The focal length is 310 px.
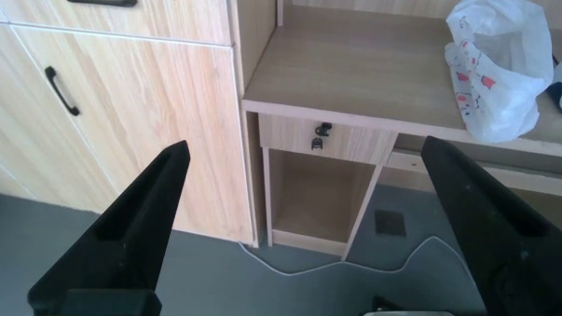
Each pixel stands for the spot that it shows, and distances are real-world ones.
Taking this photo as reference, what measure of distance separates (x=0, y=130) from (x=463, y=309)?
1.378 meters

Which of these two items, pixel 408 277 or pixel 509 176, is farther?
pixel 408 277

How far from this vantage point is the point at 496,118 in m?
0.473

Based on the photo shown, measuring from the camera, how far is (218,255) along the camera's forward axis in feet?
3.293

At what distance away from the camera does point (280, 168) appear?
882 mm

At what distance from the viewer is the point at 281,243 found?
1.025 meters

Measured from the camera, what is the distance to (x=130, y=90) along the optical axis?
0.593 m

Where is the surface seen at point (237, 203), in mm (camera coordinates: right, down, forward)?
(-119, 122, 815)

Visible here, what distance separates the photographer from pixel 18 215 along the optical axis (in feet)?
3.537

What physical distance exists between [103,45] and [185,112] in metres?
0.178

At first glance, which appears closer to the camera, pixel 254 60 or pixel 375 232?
pixel 254 60

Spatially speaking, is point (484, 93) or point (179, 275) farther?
point (179, 275)

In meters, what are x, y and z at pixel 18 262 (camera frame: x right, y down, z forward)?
(-0.861, 0.342, 0.978)

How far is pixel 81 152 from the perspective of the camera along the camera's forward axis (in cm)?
77.1

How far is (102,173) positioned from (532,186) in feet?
3.295

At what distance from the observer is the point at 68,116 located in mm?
679

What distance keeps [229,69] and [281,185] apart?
1.696ft

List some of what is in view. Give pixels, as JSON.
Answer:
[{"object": "bag", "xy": [500, 63]}]
